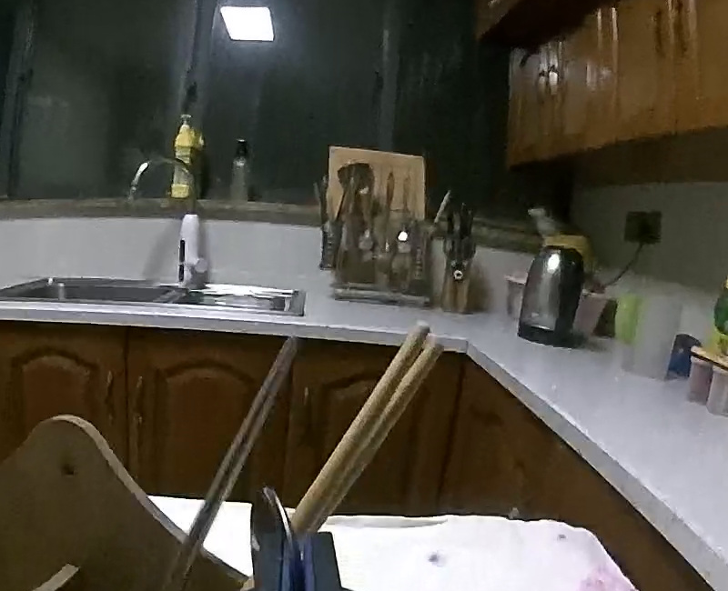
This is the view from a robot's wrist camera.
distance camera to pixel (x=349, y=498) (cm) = 120
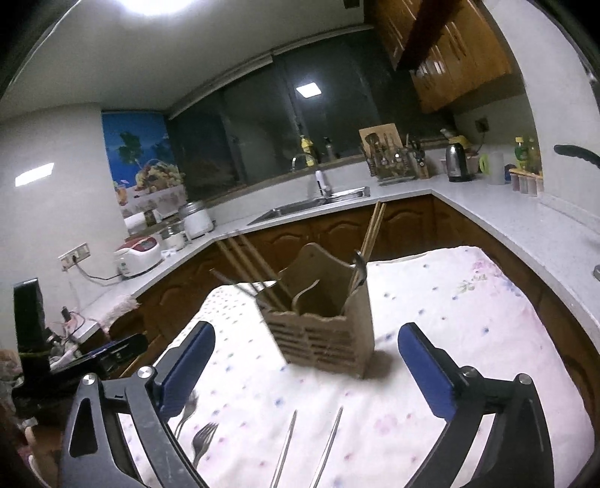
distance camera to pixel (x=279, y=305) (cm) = 34
